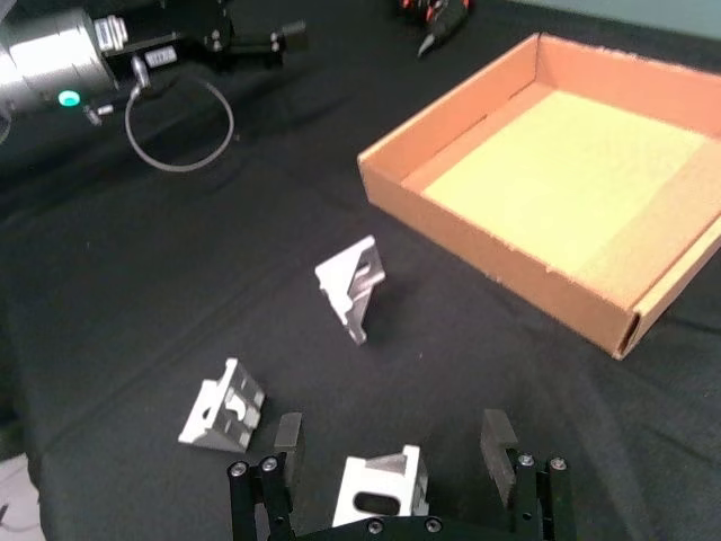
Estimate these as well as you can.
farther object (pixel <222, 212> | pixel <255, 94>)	Pixel <255, 94>
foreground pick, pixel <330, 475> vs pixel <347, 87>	Pixel <330, 475>
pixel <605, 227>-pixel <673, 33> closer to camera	Pixel <605, 227>
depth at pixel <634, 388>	8.6 inches
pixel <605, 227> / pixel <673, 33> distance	10.2 inches
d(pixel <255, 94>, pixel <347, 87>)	4.2 inches
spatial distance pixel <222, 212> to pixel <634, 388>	12.2 inches
